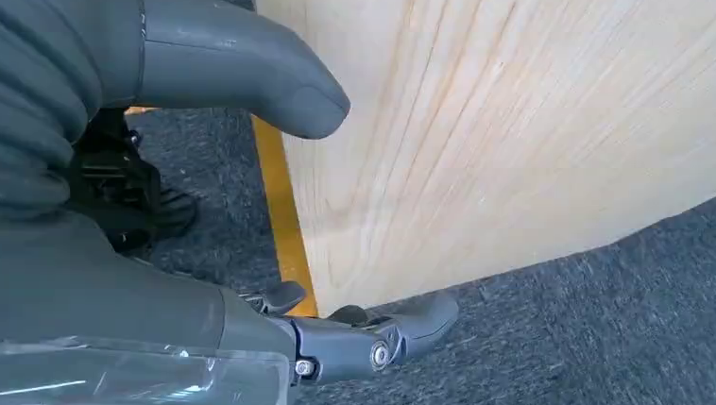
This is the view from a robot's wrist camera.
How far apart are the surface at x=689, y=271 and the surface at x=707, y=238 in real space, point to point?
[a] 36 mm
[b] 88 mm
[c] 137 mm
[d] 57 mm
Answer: b
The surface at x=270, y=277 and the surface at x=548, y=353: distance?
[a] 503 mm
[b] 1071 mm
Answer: a
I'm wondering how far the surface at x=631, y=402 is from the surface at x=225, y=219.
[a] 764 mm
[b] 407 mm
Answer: a
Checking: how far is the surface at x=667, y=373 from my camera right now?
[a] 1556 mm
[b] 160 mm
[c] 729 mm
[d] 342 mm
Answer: c
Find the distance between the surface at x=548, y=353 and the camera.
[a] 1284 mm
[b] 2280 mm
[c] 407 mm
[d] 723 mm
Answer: d
